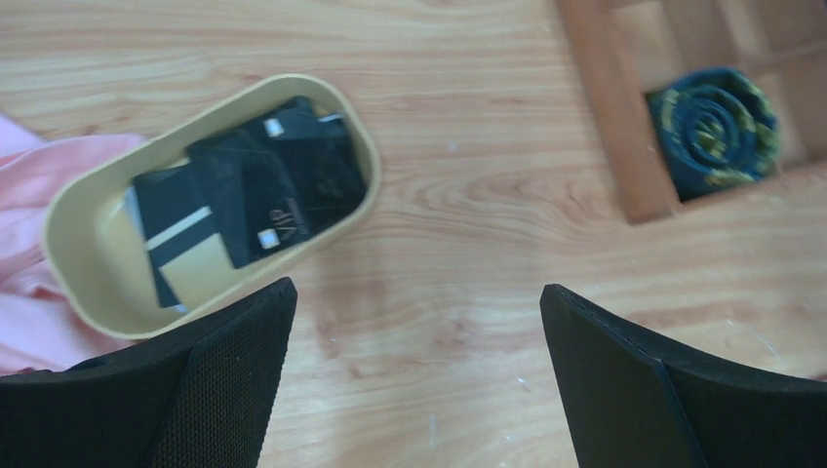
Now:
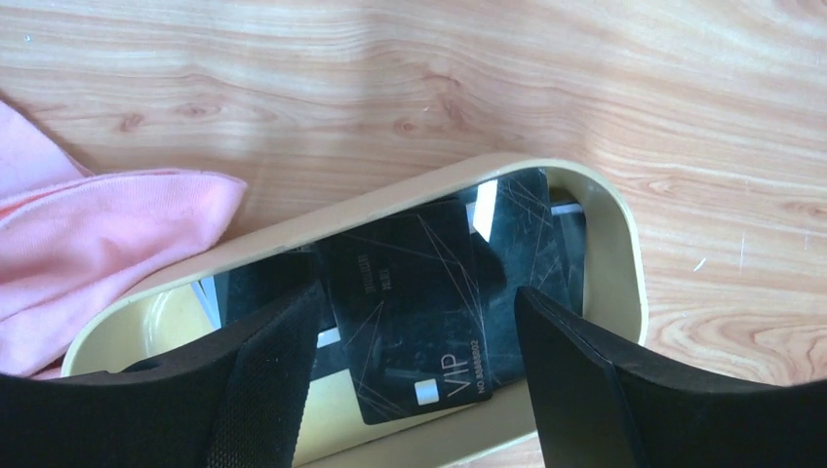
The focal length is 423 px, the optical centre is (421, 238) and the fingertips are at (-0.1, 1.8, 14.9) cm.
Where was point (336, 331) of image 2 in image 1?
[208, 207]
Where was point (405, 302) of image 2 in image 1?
[242, 181]
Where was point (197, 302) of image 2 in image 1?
[130, 217]
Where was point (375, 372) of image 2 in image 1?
[233, 230]
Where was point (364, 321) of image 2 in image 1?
[220, 197]
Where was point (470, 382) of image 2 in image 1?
[296, 227]
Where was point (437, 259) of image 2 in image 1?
[255, 152]
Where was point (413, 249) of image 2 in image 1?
[240, 149]
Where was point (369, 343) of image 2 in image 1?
[226, 211]
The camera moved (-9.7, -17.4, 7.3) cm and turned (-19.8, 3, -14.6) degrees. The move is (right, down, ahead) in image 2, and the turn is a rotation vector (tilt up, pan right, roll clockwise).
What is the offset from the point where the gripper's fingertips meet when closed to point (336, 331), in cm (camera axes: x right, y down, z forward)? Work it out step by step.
In image 1: (208, 207)
Lens distortion: small
With the camera's turn undone = (208, 207) rotated by (19.8, -3, 14.6) degrees = (189, -19)
Disparity in y = -19 − 331 = -350 px
Pixels from centre = -19 − 238 = -257 px
Depth = (focal length × move down − pixels from centre × move ahead) / disparity = (423 × (-17.4) − (-257) × 7.3) / (-350) = (-7360.2 − (-1876.1)) / (-350) = -5484.1 / (-350) = 15.7 cm
Right of the camera = (x − centre x) × depth / focal length = (336 − 421) × 15.7 / 423 = -3.2 cm
Down from the camera = (y − centre y) × depth / focal length = (331 − 238) × 15.7 / 423 = 3.5 cm
Offset = (right, down, depth) − fingertips = (-3.2, 3.5, 15.7) − (-0.1, 1.8, 14.9) = (-3.1, 1.7, 0.8) cm
Between the fingers? maybe
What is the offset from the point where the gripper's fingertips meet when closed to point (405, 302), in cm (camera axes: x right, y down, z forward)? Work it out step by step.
In image 1: (242, 181)
Lens distortion: small
With the camera's turn undone = (242, 181) rotated by (19.8, -3, 14.6) degrees = (232, -41)
Disparity in y = -41 − 302 = -343 px
Pixels from centre = -41 − 238 = -279 px
Depth = (focal length × move down − pixels from centre × move ahead) / disparity = (423 × (-17.4) − (-279) × 7.3) / (-343) = (-7360.2 − (-2036.7)) / (-343) = -5323.5 / (-343) = 15.5 cm
Right of the camera = (x − centre x) × depth / focal length = (405 − 421) × 15.5 / 423 = -0.6 cm
Down from the camera = (y − centre y) × depth / focal length = (302 − 238) × 15.5 / 423 = 2.3 cm
Offset = (right, down, depth) − fingertips = (-0.6, 2.3, 15.5) − (-0.1, 1.8, 14.9) = (-0.5, 0.5, 0.6) cm
Between the fingers? yes
